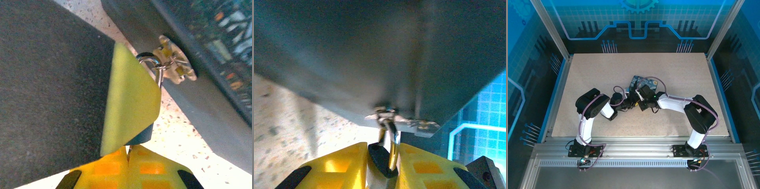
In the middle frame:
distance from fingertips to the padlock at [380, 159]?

It measures 0.6cm.

